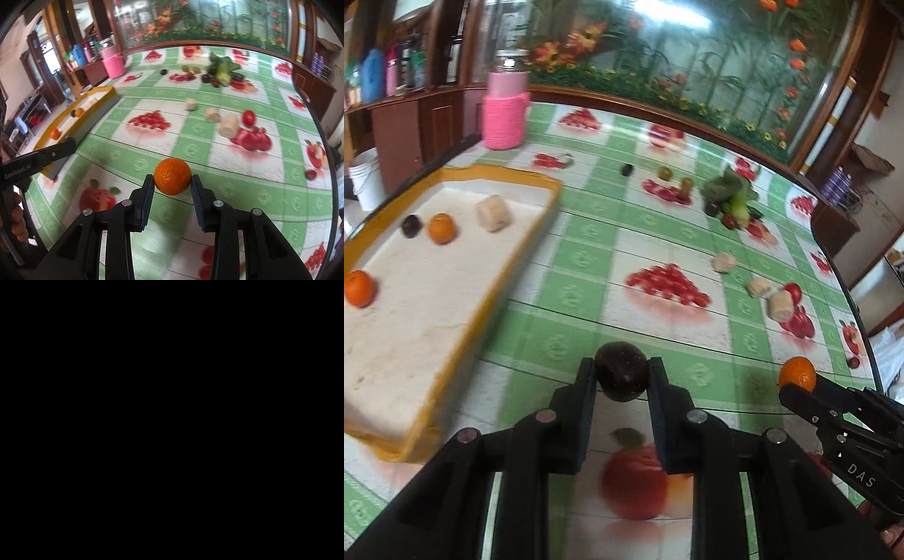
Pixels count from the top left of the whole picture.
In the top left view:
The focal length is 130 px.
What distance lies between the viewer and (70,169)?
21.4 centimetres

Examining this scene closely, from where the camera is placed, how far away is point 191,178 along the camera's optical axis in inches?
4.56

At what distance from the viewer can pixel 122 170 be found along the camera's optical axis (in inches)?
7.84

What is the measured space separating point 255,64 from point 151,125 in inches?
17.81

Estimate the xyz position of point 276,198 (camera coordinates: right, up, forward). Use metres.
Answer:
(0.150, -0.077, 0.130)

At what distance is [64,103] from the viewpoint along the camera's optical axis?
2.507 metres

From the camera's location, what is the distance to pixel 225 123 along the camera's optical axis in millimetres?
194

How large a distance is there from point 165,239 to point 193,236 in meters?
0.034

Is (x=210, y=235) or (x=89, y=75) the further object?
(x=89, y=75)

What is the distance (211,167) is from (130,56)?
2.177 ft

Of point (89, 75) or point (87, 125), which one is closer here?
point (87, 125)

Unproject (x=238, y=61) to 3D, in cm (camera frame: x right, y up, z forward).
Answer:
(25.5, 30.7, 37.9)

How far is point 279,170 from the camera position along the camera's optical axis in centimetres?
15.3

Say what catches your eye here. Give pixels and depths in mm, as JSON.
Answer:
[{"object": "small orange mandarin", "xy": [172, 179], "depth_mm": 105}]

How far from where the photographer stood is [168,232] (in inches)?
5.29

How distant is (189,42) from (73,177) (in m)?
1.216

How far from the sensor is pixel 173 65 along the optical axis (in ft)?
1.484

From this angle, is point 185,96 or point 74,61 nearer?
point 185,96
